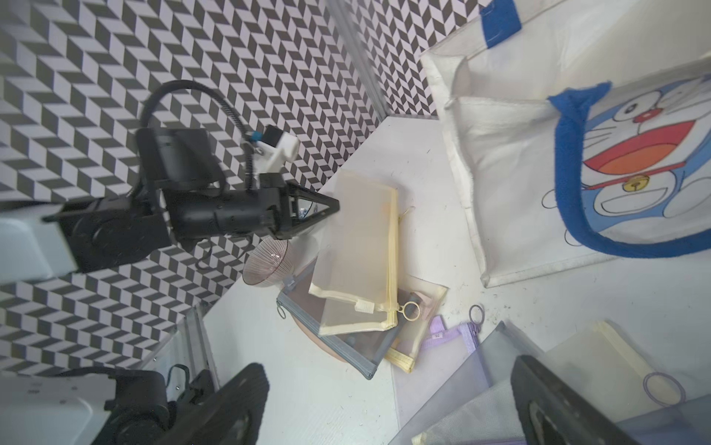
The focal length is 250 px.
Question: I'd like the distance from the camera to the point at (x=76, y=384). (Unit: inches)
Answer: I'd estimate 11.7 inches.

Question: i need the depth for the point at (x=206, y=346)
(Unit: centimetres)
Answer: Its depth is about 51.7 centimetres.

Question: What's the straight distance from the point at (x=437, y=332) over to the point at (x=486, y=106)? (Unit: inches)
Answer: 10.0 inches

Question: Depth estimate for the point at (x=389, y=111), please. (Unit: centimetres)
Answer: Close to 76.3 centimetres.

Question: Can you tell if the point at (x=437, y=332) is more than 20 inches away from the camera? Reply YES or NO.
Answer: NO

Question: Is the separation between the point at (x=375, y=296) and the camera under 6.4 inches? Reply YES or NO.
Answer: NO

